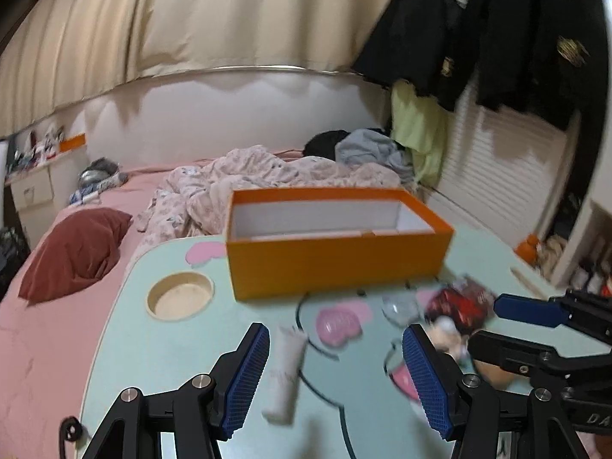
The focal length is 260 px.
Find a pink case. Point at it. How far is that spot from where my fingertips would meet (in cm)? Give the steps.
Where the fingertips would meet: at (334, 331), depth ≈ 13.1 cm
Pink case: at (339, 326), depth ≈ 21.8 cm
Ahead = object depth - fingertip depth = 21.8 - 13.1 = 8.7 cm
Right of the fingertips ≈ 0.4 cm
Down from the fingertips ≈ 2.0 cm
Total distance = sqrt(ahead^2 + right^2 + down^2) = sqrt(8.7^2 + 0.4^2 + 2.0^2) = 8.9 cm
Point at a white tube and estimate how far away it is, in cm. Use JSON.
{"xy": [285, 375], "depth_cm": 16.7}
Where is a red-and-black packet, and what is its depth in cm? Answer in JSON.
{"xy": [457, 304], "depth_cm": 22.9}
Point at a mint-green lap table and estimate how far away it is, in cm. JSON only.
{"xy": [173, 360], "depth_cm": 17.6}
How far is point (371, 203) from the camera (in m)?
0.368
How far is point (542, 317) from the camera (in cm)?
13.9
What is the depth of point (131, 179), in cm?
109.3
